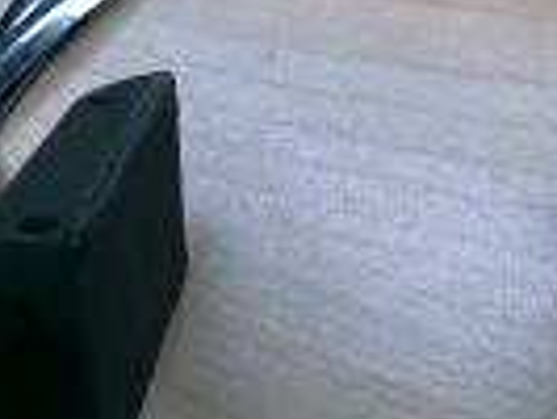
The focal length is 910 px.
Input: Quick one: depth of pixel (x=466, y=14)? Give it in cm.
Output: around 12.1 centimetres
Input: Would you say pixel (x=69, y=31) sits under 19 centimetres away from the camera? Write 1 for yes and 0 for no.
Output: 1
Input: How far away does pixel (x=316, y=56) sit from the point where this was shot? Give it in cm.
Output: around 12.0 centimetres
Input: what depth is pixel (x=433, y=391) at
Give it in cm.
Output: around 10.2 centimetres
Input: Find the depth of pixel (x=85, y=282). Give it in cm.
Output: around 6.8 centimetres
